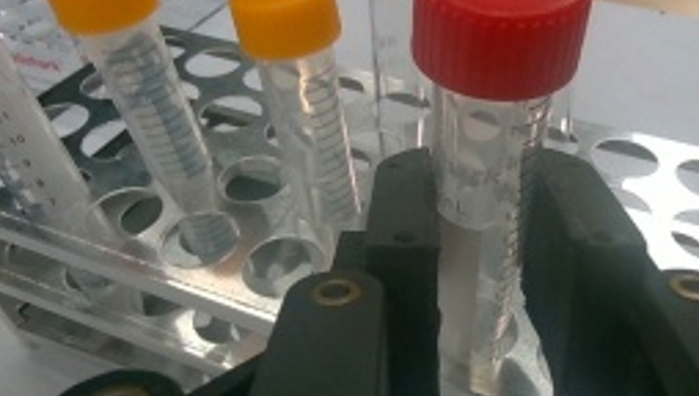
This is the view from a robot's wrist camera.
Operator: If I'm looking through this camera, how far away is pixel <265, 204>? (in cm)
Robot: 15.9 cm
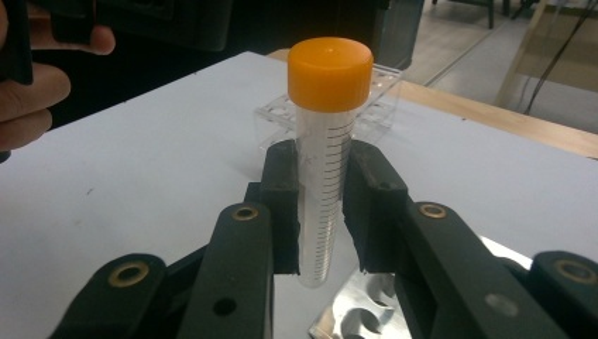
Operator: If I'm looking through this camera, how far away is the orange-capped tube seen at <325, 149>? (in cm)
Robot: 8.3 cm
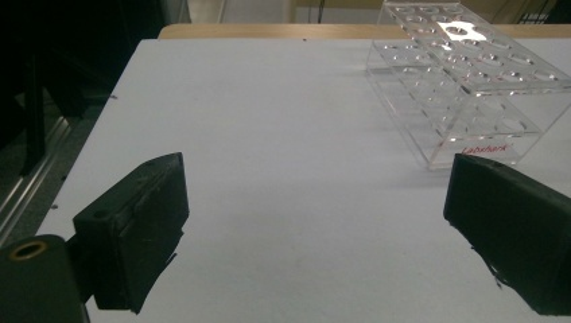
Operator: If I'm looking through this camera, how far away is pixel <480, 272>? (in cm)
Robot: 16.9 cm
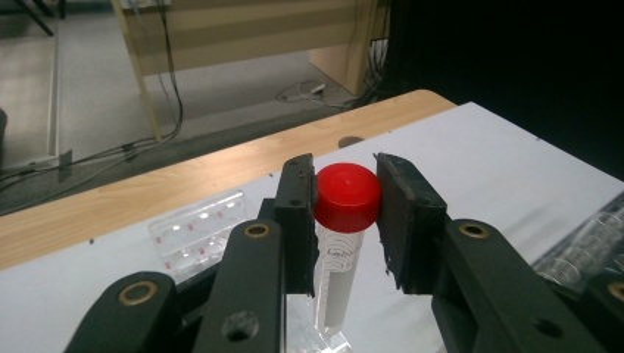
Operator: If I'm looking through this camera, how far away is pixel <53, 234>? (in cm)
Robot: 34.0 cm
